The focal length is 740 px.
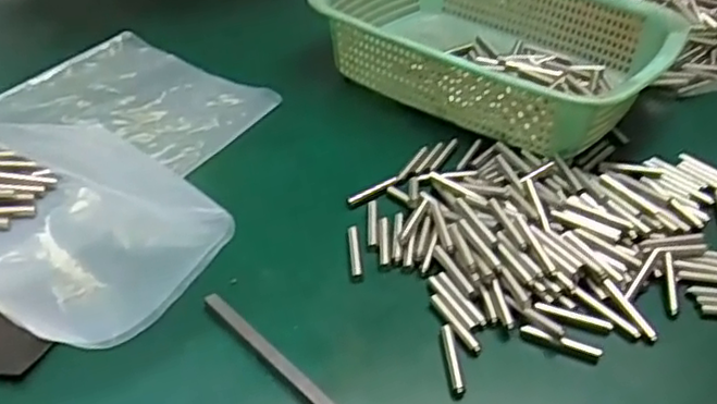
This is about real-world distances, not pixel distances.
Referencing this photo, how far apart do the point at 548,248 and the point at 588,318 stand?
5.3 centimetres

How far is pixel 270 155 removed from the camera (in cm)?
58.7

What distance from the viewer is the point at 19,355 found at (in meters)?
0.407

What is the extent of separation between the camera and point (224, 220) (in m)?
0.404

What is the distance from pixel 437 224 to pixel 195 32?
0.659 meters

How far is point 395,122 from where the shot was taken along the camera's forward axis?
25.75 inches

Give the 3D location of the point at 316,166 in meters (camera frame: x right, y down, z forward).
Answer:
(-0.033, -0.028, 0.576)

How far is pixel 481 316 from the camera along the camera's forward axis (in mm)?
452

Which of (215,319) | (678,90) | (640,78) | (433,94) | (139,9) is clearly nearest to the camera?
(215,319)

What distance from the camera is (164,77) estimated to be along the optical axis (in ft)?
2.191

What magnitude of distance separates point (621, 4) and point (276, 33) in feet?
1.749

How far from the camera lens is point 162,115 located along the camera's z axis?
62.9 centimetres

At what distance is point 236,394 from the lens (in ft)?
1.314

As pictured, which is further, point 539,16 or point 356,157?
point 539,16

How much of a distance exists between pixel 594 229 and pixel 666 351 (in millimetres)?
99

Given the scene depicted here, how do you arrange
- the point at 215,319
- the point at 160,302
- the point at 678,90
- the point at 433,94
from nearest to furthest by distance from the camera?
1. the point at 160,302
2. the point at 215,319
3. the point at 433,94
4. the point at 678,90

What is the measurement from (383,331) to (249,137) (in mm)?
233

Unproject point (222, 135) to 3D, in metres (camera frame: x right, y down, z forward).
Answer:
(-0.111, -0.054, 0.605)

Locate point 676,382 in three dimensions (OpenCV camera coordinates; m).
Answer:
(0.191, 0.108, 0.433)

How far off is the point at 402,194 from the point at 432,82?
0.122m

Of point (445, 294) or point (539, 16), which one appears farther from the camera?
point (539, 16)

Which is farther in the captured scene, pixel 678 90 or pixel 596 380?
pixel 678 90

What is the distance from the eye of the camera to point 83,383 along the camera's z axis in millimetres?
401
